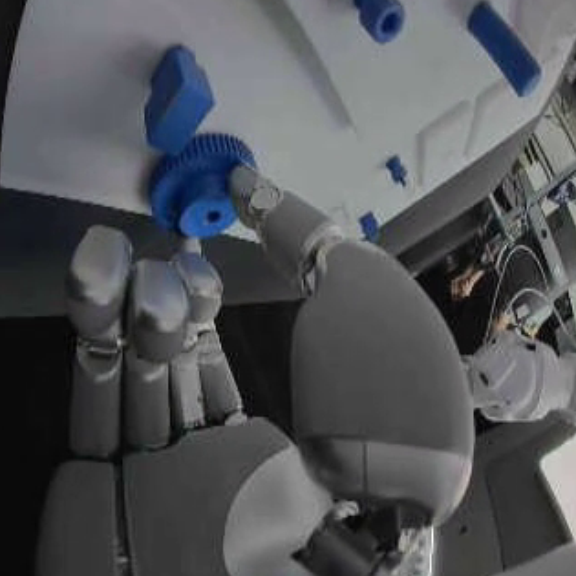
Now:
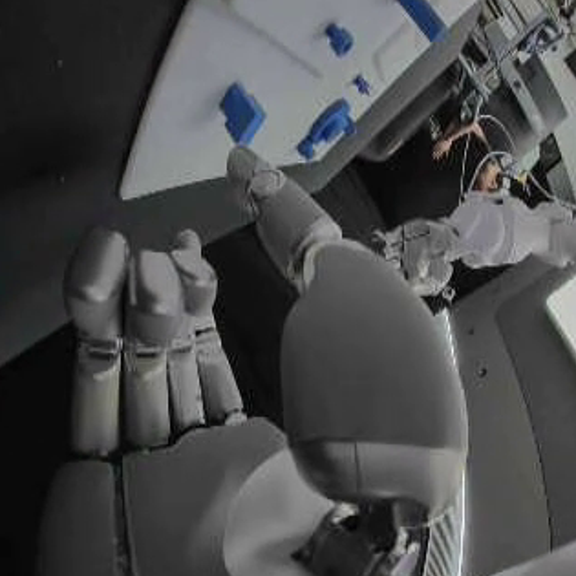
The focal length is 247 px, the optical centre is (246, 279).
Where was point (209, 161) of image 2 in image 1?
hidden
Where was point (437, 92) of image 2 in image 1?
[462, 229]
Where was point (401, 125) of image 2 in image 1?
[420, 256]
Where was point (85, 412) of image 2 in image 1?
on the gripper
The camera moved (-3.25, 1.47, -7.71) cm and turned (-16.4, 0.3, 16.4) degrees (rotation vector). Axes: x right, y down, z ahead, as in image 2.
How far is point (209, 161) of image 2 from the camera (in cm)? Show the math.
Match in image 1: hidden, so can't triangulate
Depth ≈ 19.3 cm
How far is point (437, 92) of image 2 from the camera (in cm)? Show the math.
Match in image 1: (462, 229)
Lens distortion: too large to triangulate
Depth ≈ 102.7 cm
